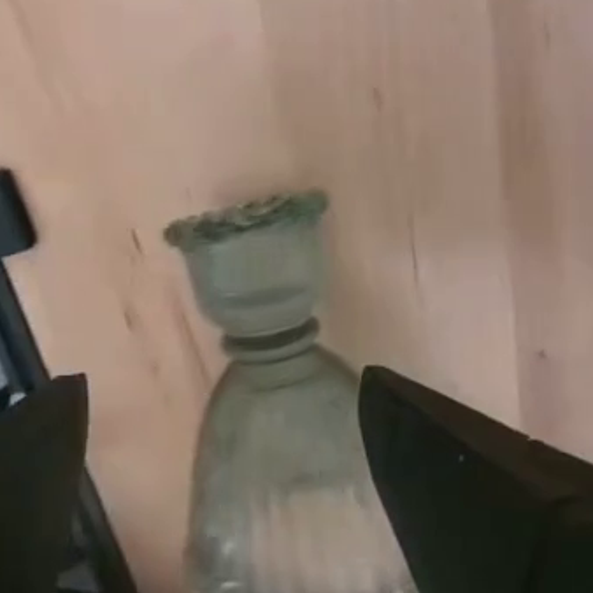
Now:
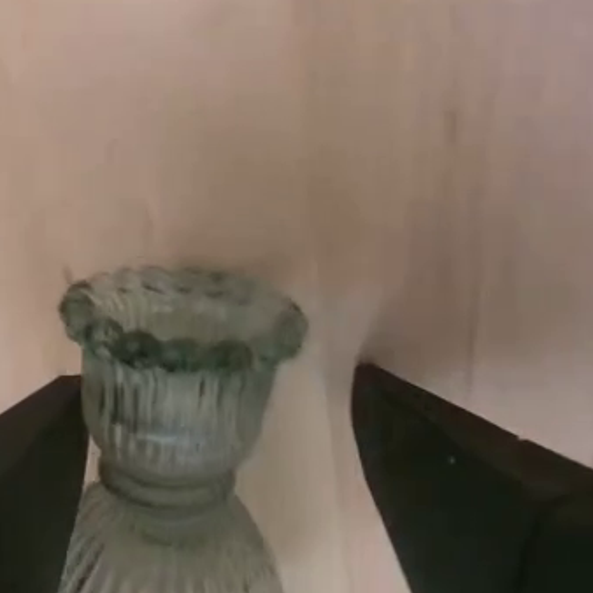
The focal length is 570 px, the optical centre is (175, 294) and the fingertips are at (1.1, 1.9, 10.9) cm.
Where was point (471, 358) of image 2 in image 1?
[415, 260]
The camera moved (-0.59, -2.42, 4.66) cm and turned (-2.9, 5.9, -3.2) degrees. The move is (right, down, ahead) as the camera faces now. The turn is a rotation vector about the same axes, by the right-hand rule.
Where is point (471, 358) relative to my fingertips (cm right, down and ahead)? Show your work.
Same point in image 1: (415, 260)
Lens distortion: small
With the camera's turn undone = (415, 260) rotated by (2.9, -5.9, 3.2) degrees = (352, 244)
Parallax in x = 352 − 471 = -119 px
Pixels from centre = 352 − 175 = 177 px
Depth = (focal length × move right − pixels from centre × move ahead) / parallax = (570 × (-0.59) − 177 × 4.66) / (-119) = (-336.3 − 824.82) / (-119) = -1161.12 / (-119) = 9.8 cm
Right of the camera = (x − centre x) × depth / focal length = (471 − 175) × 9.8 / 570 = 5.1 cm
Down from the camera = (y − centre y) × depth / focal length = (358 − 294) × 9.8 / 570 = 1.1 cm
Offset = (right, down, depth) − fingertips = (5.1, 1.1, 9.8) − (1.1, 1.9, 10.9) = (4.0, -0.8, -1.1) cm
Between the fingers? maybe
